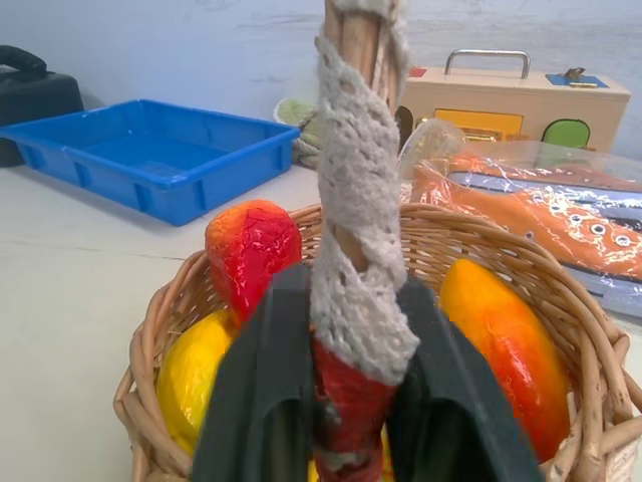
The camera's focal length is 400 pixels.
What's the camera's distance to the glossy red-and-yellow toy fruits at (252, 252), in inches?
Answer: It's about 7.2 inches away.
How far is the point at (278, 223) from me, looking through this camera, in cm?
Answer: It's roughly 19.9 centimetres from the lens.
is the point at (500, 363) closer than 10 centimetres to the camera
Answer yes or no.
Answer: no
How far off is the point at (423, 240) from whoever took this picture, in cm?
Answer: Approximately 25.4 centimetres.
